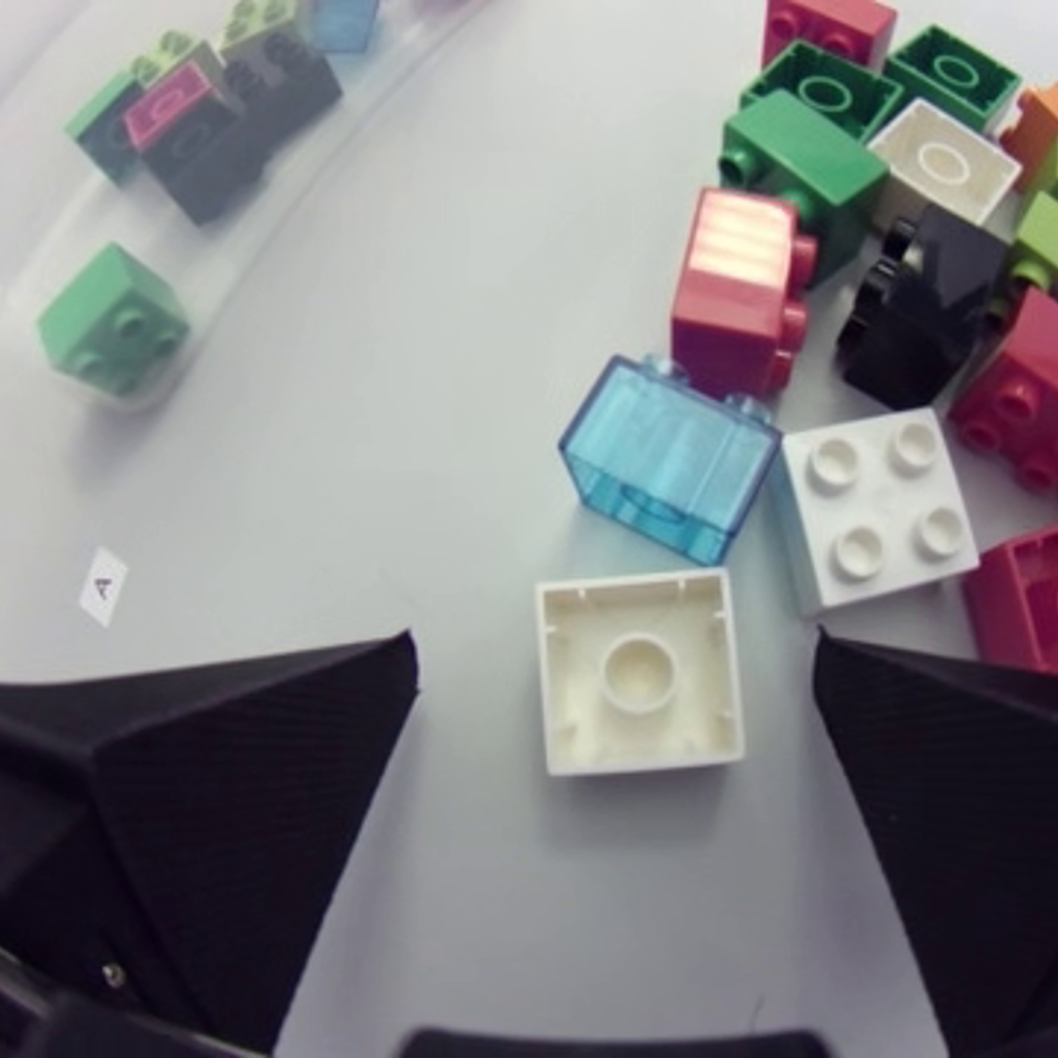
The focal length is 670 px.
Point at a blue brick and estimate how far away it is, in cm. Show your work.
Location: (671, 456)
Edges: (581, 412), (755, 498)
Size in the image = sqrt((755 - 581)^2 + (498 - 412)^2) = 194 px
Physical size ≈ 3.1 cm
Depth = focal length * physical size / size in the image = 670 * 3.1 / 194 = 10.7 cm
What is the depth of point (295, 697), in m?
0.070
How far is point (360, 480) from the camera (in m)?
0.140
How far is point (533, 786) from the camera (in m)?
0.119
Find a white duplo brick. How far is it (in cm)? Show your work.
Location: (639, 674)
Edges: (540, 679), (737, 667)
Size in the image = sqrt((737 - 540)^2 + (679 - 667)^2) = 197 px
Physical size ≈ 3.1 cm
Depth = focal length * physical size / size in the image = 670 * 3.1 / 197 = 10.5 cm
